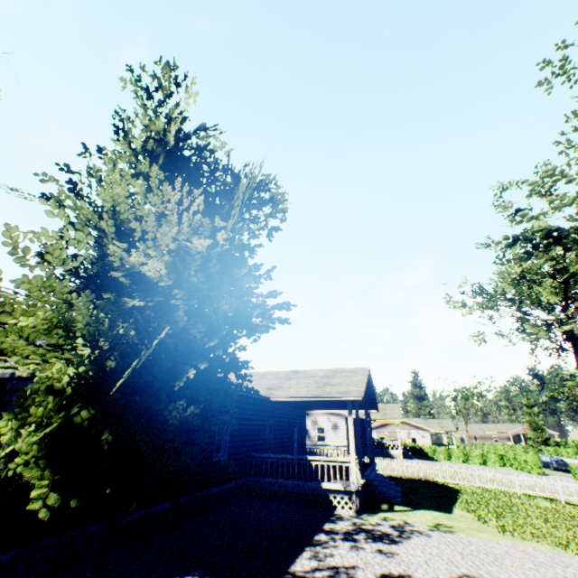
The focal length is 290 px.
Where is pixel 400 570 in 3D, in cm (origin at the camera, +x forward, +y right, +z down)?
(722, 279, 703)

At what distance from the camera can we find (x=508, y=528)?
11516 mm

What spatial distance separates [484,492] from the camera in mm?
19406

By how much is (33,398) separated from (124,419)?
768 mm

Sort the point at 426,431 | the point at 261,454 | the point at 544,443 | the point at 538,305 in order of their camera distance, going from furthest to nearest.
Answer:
the point at 544,443 > the point at 426,431 > the point at 538,305 > the point at 261,454

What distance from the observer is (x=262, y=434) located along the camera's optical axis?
1535 cm

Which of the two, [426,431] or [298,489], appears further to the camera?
[426,431]

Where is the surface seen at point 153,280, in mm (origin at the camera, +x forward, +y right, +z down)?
(3350, -1565, -99)

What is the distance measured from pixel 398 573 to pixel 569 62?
10182 mm

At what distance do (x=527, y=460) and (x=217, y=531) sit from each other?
41970 mm

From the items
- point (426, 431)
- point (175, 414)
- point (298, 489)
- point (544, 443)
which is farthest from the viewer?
point (544, 443)

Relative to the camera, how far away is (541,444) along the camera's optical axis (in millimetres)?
63969

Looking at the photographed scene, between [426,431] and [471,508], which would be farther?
[426,431]

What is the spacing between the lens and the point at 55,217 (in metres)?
3.01

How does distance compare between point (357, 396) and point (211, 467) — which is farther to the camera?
point (357, 396)

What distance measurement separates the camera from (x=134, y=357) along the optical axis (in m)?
2.91

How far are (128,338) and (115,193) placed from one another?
1298 mm

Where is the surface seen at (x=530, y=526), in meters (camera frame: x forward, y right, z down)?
(12.52, 10.46, 10.27)

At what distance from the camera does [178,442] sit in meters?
2.78

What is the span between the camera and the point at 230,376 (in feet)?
65.4

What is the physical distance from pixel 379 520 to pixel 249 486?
18.5 ft

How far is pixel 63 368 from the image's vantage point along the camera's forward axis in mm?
2680

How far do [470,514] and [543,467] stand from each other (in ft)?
132
